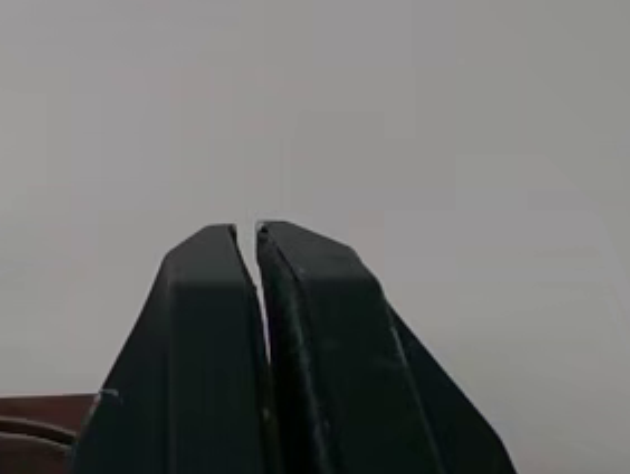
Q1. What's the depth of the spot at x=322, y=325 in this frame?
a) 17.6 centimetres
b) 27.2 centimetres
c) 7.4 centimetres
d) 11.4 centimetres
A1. c

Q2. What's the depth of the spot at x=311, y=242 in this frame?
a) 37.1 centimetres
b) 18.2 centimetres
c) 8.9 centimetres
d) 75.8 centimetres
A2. c

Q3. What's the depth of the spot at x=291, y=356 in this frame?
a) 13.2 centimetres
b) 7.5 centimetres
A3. b

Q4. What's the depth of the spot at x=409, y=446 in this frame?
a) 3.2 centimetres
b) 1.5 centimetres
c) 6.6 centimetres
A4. c

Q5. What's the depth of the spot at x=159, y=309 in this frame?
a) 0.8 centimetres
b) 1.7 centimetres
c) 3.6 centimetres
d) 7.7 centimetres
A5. d

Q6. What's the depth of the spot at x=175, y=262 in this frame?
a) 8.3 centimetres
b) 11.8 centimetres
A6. a

